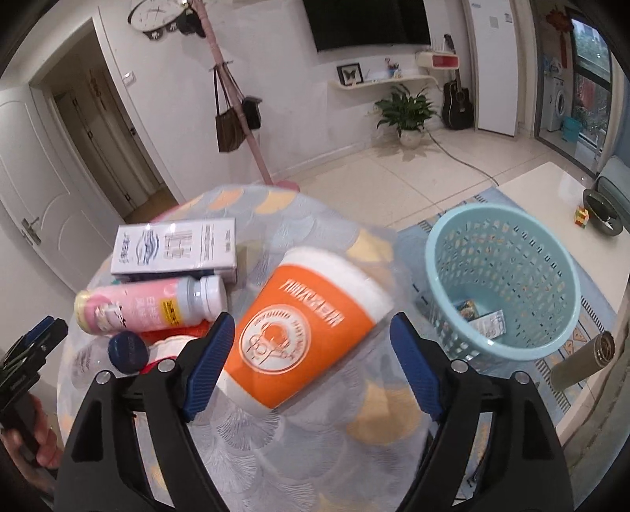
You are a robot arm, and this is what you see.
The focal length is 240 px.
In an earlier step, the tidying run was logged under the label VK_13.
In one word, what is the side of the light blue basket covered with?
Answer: Holes
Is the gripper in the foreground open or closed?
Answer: The gripper is open, with its two fingers spread apart.
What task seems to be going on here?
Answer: Clearing items off a table
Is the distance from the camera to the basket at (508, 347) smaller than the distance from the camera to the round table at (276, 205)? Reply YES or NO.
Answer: YES
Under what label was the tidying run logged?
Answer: The tidying run was logged under the label VK_13.
